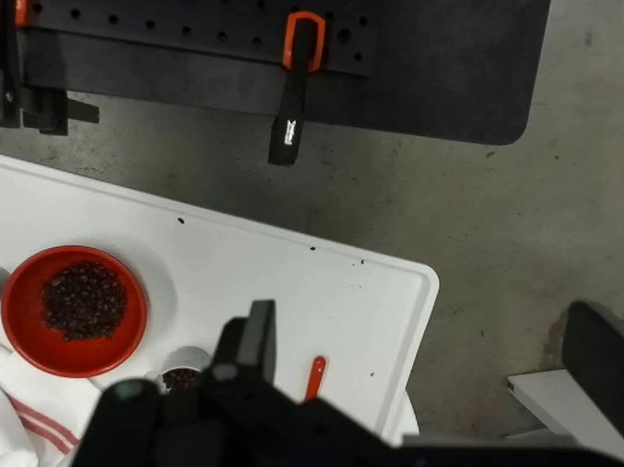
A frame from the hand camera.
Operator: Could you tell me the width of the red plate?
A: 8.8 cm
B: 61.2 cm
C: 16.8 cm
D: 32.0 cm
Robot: C
